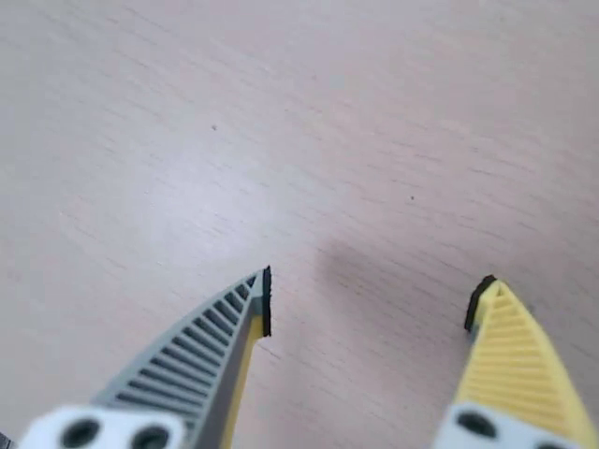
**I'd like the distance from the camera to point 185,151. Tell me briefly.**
The range from the camera to point 185,151 is 14.9cm.

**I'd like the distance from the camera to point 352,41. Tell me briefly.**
The range from the camera to point 352,41 is 13.0cm.

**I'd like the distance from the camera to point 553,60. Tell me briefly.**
The range from the camera to point 553,60 is 11.9cm.

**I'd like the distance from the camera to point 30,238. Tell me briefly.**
The range from the camera to point 30,238 is 17.0cm.

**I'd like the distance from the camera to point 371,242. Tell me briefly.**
The range from the camera to point 371,242 is 13.8cm.

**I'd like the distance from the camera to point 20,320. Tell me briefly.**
The range from the camera to point 20,320 is 17.8cm.

